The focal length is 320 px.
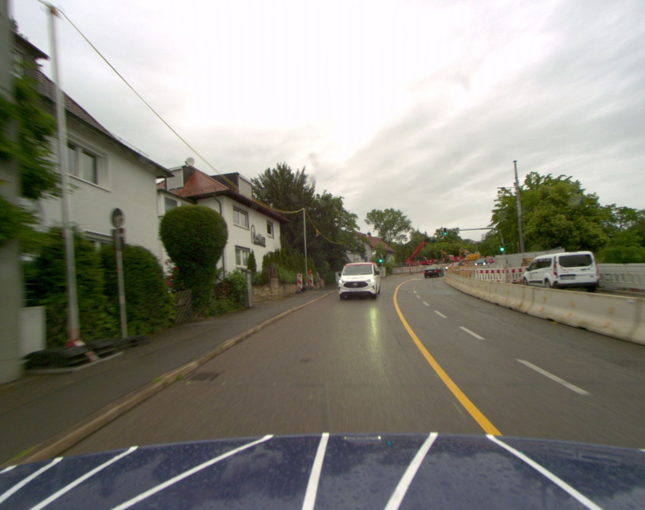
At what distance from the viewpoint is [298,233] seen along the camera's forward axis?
95.1ft

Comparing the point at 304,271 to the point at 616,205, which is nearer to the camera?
the point at 304,271

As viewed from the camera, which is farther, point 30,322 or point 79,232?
point 79,232

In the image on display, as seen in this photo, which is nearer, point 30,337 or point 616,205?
point 30,337

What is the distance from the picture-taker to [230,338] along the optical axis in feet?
25.1

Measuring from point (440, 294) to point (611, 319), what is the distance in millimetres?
11465

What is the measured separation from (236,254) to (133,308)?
13.2m

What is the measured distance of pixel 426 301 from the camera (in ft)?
48.9

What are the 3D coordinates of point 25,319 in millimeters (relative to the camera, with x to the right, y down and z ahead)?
(-4887, 1061, 5279)

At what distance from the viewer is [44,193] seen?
600 centimetres

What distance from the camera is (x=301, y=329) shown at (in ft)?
30.3

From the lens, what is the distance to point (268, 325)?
942 cm

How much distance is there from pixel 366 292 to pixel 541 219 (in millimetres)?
19185

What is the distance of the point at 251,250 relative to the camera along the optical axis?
2247cm

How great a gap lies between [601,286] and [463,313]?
7.24 metres

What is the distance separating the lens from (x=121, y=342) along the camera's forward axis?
715 cm

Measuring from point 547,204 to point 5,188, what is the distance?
3347 cm

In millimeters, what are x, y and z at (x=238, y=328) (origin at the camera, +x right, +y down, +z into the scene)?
(-2407, 2121, 9104)

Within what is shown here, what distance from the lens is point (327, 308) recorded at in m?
14.2

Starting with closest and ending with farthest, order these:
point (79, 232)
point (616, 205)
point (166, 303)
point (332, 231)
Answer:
point (166, 303), point (79, 232), point (332, 231), point (616, 205)

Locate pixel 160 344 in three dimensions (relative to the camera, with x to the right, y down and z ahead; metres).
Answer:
(-3.81, 2.11, 7.46)

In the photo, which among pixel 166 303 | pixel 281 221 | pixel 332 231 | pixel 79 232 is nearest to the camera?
pixel 166 303

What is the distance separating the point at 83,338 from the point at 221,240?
503 cm
